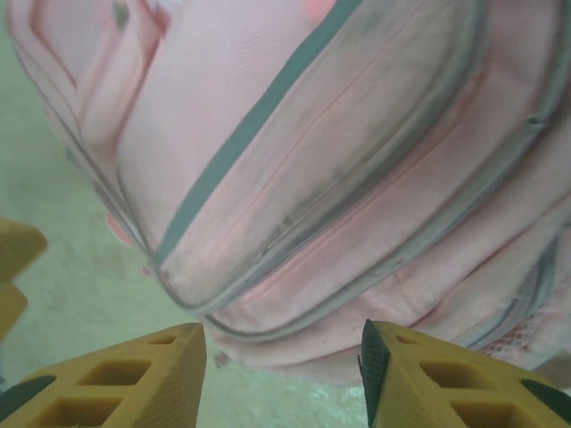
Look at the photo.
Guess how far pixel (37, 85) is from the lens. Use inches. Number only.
12.3

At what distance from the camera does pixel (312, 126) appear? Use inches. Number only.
6.0

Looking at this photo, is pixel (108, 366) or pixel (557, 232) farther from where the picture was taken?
pixel (557, 232)

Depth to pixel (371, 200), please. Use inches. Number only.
6.0

